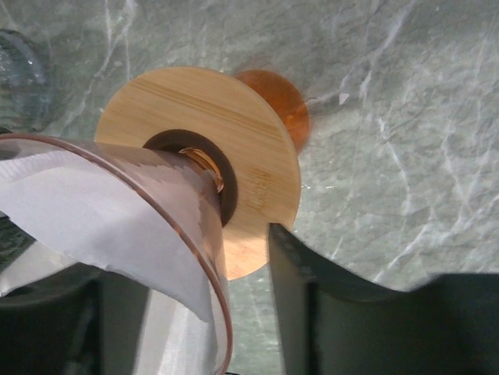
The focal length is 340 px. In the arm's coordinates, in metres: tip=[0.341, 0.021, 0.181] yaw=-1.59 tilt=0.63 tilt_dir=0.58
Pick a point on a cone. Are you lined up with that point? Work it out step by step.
Cone: pixel (84, 212)
Where the gripper would land if it went straight down: (236, 203)
Gap right in the image ≈ -0.014 m
Gap up in the image ≈ 0.031 m (measured in the arm's xy plane; from this camera angle, the point appears below the landing spot)
Image right, in the arm's axes = (cos(yaw), sin(yaw)) = (cos(-1.59), sin(-1.59)) = (-0.019, -1.000)
Image up, in the arm's axes = (-sin(yaw), cos(yaw)) = (1.000, -0.019)
Move = gap right × image right + gap up × image up = -0.014 × (-0.019, -1.000) + 0.031 × (1.000, -0.019) = (0.031, 0.013) m
Target = tip + move = (0.341, 0.021) + (0.031, 0.013) = (0.372, 0.034) m
Distance to move = √(0.031² + 0.013²) = 0.034 m
Lined up (within 0.02 m)? 0.034 ≥ 0.02, so no
